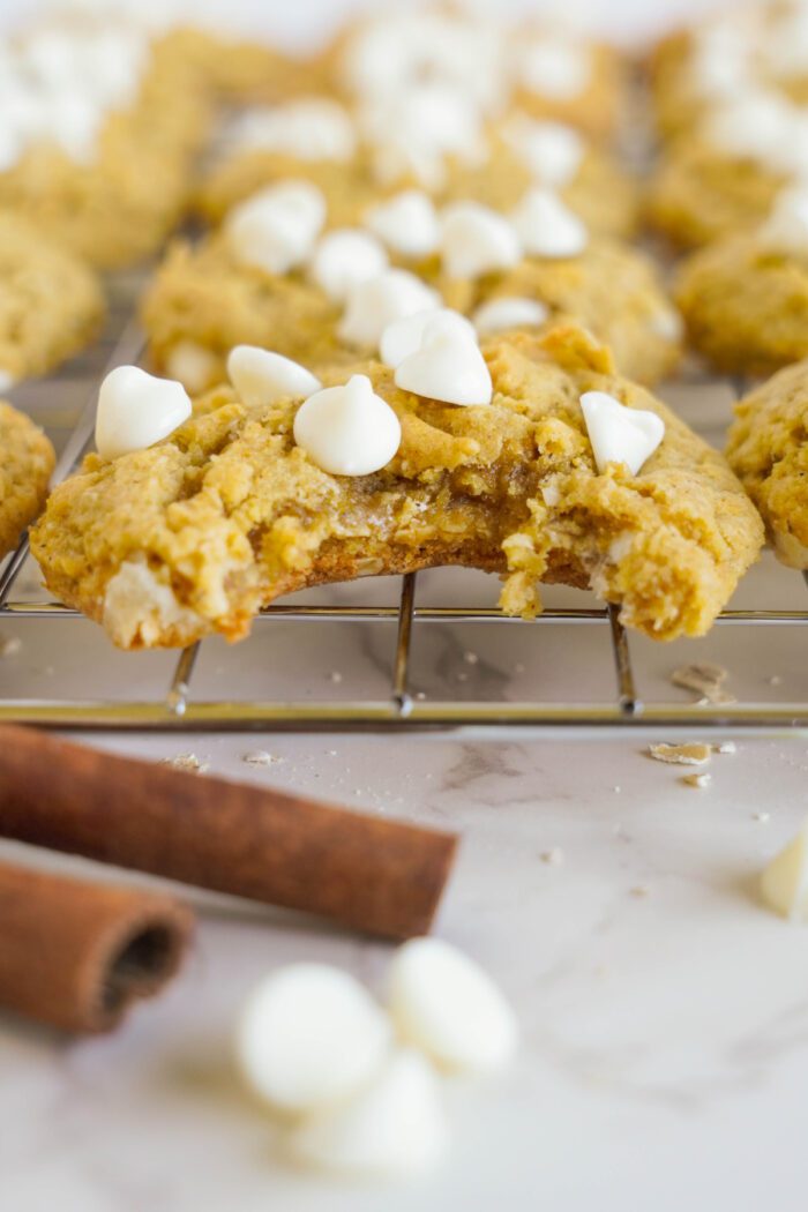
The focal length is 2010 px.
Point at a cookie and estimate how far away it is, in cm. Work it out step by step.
Position in the image: (409, 510)
Edge pixels: (32, 535), (741, 492)
Size in the image = √((741 - 32)² + (535 - 492)²) = 710 px
Real size ≈ 6.7 cm
Depth = focal length × real size / size in the image = 2010 × 6.7 / 710 = 19.0 cm
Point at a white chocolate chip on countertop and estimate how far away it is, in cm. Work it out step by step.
Position in the image: (311, 1038)
Edge pixels: (241, 1069), (378, 1007)
Size in the image = √((378 - 241)² + (1069 - 1007)²) = 150 px
Real size ≈ 1.1 cm
Depth = focal length × real size / size in the image = 2010 × 1.1 / 150 = 14.7 cm
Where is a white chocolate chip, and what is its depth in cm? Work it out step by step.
Position in the image: (381, 1124)
Edge pixels: (300, 1160), (440, 1095)
Size in the image = √((440 - 300)² + (1160 - 1095)²) = 154 px
Real size ≈ 1.1 cm
Depth = focal length × real size / size in the image = 2010 × 1.1 / 154 = 14.4 cm
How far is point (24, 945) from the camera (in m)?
0.152
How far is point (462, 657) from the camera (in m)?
0.206
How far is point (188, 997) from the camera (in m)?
0.161
